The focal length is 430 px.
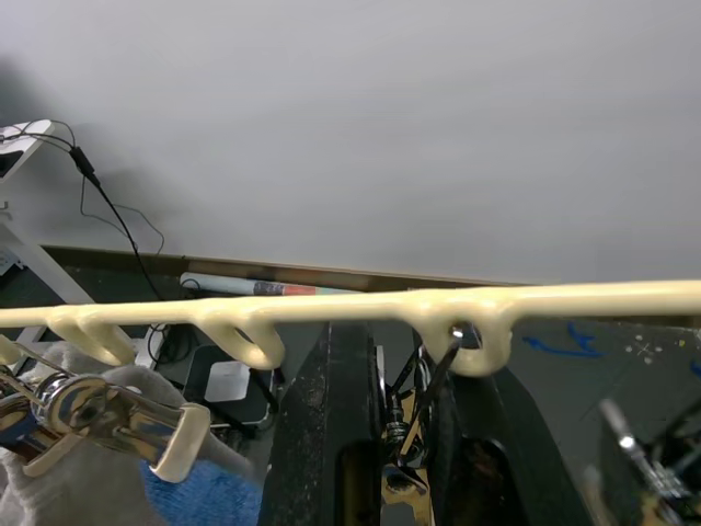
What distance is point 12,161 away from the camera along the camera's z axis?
806 mm

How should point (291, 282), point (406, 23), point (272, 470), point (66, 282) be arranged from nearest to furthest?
point (272, 470) < point (406, 23) < point (66, 282) < point (291, 282)

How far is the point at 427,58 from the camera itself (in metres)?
0.709

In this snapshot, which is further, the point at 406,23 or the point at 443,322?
the point at 406,23

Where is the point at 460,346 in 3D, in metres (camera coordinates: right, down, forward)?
(0.018, 0.015, 0.070)

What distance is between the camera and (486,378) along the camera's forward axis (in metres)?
0.071

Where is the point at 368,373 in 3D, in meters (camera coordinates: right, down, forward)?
(0.003, 0.019, 0.072)

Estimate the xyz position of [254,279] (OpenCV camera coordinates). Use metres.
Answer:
(-0.289, 0.068, 1.271)

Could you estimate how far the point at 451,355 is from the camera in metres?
0.070

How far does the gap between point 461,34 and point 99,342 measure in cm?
72.4

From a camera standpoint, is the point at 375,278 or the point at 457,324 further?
the point at 375,278

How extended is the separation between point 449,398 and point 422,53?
0.736 metres

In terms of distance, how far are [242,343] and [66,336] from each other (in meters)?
0.039

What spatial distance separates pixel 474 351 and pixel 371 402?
0.018 metres

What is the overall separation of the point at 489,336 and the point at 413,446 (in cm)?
2.7

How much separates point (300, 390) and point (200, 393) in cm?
102.8

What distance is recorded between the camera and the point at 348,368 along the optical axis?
0.239 ft

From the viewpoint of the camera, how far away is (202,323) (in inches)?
3.03

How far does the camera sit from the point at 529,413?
0.221 ft

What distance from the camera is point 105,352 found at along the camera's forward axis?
96 millimetres

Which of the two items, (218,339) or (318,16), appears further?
(318,16)

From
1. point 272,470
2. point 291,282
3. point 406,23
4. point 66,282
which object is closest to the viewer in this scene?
point 272,470

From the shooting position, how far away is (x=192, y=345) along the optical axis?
3.722ft
